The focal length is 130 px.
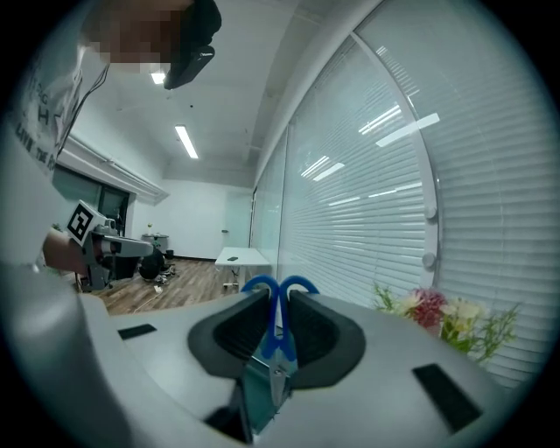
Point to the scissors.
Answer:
[278,326]

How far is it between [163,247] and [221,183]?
2.942 meters

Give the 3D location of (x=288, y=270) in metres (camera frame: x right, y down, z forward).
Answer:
(0.056, 0.374, 1.029)

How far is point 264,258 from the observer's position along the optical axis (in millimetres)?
1771

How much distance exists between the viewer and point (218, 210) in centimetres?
409.4

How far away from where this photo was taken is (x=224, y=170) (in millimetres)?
4176

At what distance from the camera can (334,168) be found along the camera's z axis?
0.593 m

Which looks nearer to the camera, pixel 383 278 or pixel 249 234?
pixel 383 278

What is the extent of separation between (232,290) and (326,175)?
2561mm

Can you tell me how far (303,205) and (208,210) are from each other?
4.034 meters

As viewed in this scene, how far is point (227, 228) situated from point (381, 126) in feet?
14.500

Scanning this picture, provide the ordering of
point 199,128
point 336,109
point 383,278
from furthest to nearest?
1. point 199,128
2. point 336,109
3. point 383,278

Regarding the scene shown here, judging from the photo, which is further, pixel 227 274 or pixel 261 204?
pixel 227 274

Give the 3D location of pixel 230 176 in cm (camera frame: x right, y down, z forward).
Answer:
(-176.3, -167.9, 424.4)

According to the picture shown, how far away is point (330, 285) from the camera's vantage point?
0.551 m

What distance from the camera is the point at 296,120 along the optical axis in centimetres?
115.5

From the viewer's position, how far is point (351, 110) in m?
0.464

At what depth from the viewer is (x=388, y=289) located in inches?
11.86
